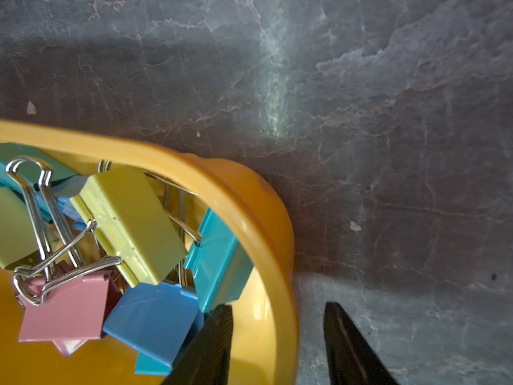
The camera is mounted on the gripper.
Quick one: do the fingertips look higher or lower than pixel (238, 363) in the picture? Higher
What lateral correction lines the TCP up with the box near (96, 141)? Left by 49 millimetres
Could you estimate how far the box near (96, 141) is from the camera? 62 millimetres
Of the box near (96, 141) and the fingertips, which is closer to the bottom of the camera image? The fingertips
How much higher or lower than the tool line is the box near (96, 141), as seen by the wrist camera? Up by 71 millimetres
